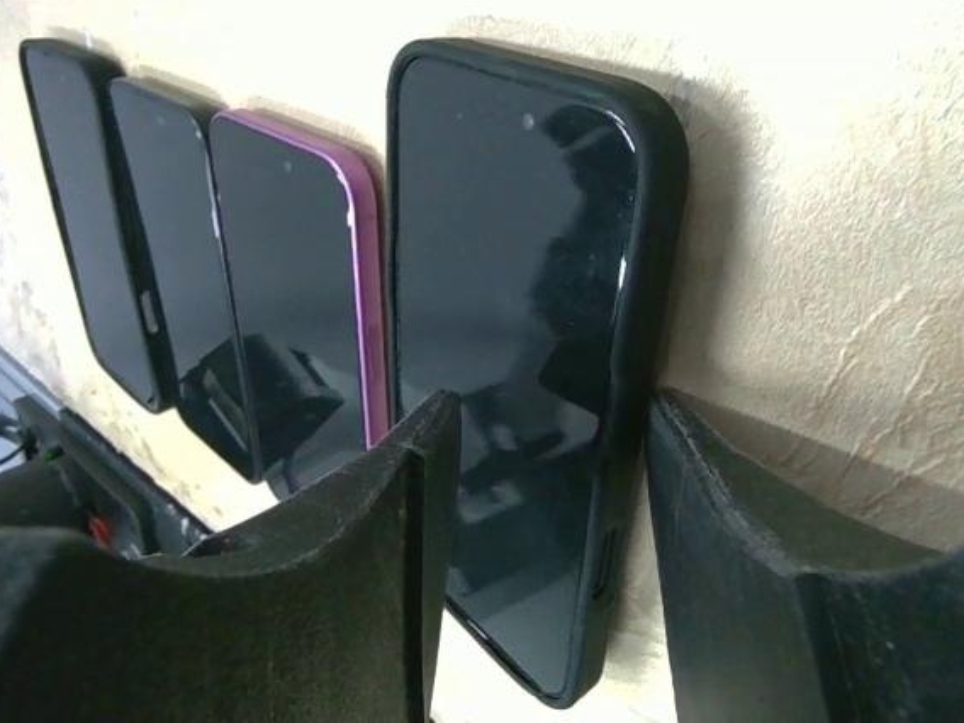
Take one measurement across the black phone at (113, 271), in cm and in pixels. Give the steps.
True span ≈ 15.1 cm
Edge pixels: (66, 44), (141, 404)
Span in the image = √((141 − 66)² + (404 − 44)²) = 368 px
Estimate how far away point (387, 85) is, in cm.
16.0
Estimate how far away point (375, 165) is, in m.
0.187
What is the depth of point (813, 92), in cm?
11.3
